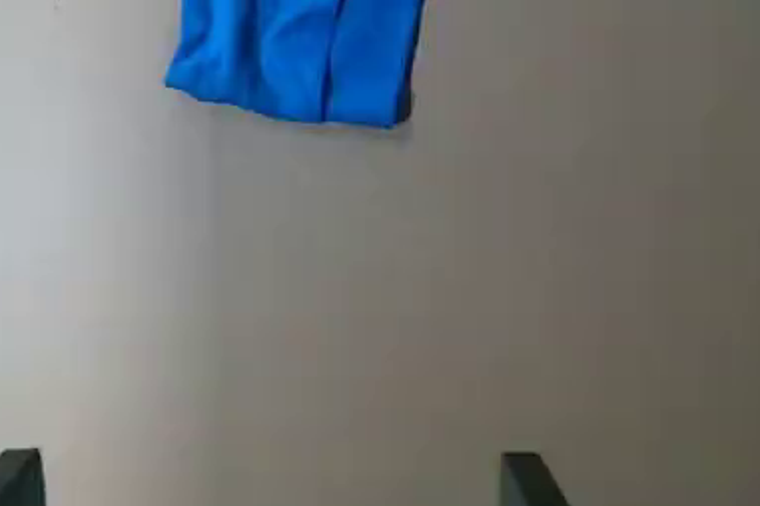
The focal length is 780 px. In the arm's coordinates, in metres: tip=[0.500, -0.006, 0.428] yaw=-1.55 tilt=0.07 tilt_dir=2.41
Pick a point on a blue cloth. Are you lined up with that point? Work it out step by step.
Blue cloth: pixel (302, 10)
Spot straight below the gripper: (337, 166)
Offset right in the image ≈ -0.024 m
Offset up in the image ≈ 0.113 m
Image right, in the arm's axes = (cos(yaw), sin(yaw)) = (cos(-1.55), sin(-1.55)) = (0.021, -1.000)
Image up, in the arm's axes = (-sin(yaw), cos(yaw)) = (1.000, 0.021)
Move = offset right * image right + offset up * image up = -0.024 * (0.021, -1.000) + 0.113 * (1.000, 0.021) = (0.112, 0.026) m
Target = tip + move = (0.500, -0.006) + (0.112, 0.026) = (0.612, 0.020) m
Distance to move = sqrt(0.112^2 + 0.026^2) = 0.115 m
Lined up (within 0.02 m)? 0.115 >= 0.02, so no
